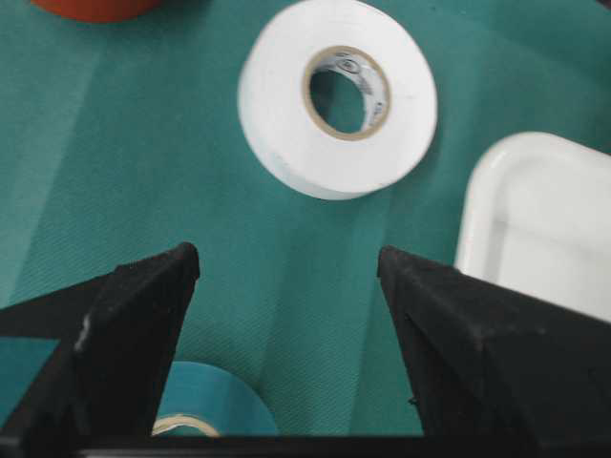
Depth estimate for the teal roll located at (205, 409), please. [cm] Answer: 20.8 cm
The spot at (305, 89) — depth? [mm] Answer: 232 mm
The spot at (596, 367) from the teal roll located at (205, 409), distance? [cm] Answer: 15.1 cm
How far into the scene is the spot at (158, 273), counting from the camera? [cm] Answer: 12.3 cm
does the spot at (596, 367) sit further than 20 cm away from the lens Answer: nope
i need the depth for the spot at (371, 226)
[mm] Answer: 254 mm
